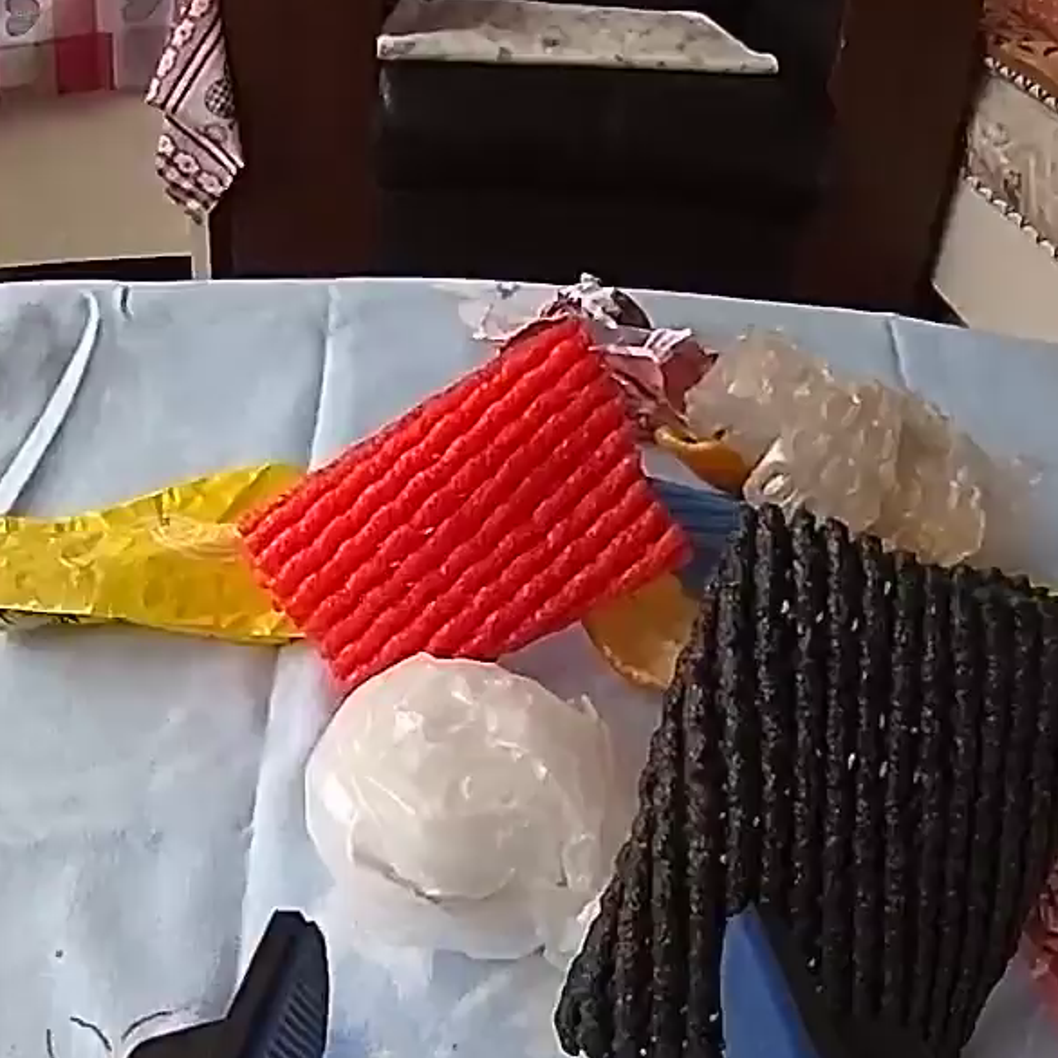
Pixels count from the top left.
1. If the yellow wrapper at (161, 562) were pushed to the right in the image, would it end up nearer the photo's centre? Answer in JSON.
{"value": "yes"}
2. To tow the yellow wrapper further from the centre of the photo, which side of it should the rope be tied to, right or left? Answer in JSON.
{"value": "left"}
